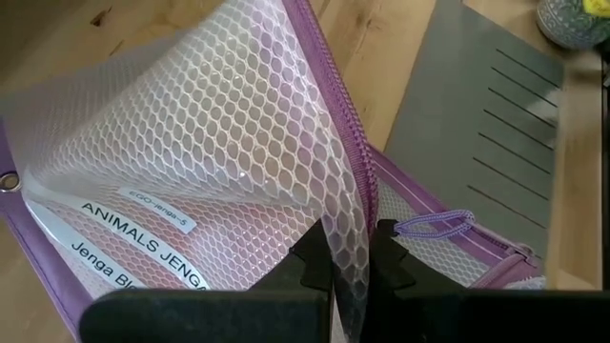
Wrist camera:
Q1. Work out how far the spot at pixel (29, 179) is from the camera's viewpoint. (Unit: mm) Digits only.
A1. 191

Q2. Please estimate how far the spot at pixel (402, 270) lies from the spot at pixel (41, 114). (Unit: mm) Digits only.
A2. 255

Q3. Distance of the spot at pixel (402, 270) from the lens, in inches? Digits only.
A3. 2.6

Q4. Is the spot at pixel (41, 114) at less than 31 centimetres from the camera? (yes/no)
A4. yes

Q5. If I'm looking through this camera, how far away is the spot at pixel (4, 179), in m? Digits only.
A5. 0.196

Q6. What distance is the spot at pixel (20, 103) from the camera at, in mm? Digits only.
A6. 214

